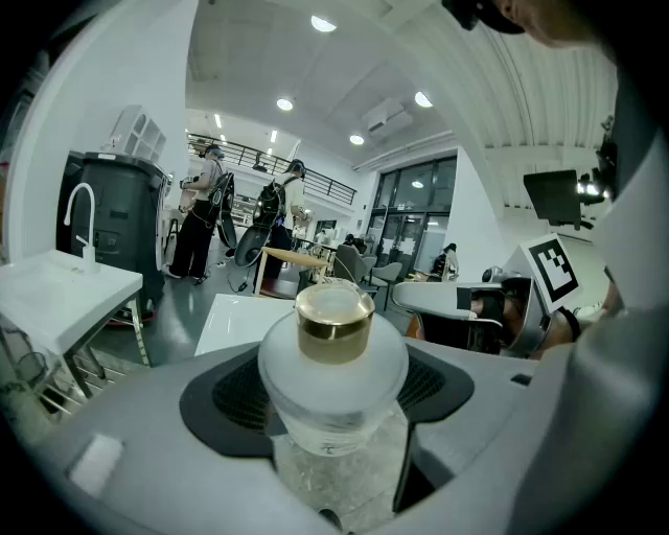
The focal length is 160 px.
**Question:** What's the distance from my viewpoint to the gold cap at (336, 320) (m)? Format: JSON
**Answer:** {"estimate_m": 0.06}

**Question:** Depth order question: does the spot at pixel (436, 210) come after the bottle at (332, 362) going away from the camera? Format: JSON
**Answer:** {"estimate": true}

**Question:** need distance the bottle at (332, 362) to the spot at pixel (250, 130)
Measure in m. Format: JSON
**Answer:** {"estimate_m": 7.16}

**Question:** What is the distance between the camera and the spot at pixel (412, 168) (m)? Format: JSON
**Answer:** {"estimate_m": 4.94}

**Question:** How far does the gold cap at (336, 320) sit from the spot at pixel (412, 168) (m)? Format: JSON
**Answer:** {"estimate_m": 6.70}

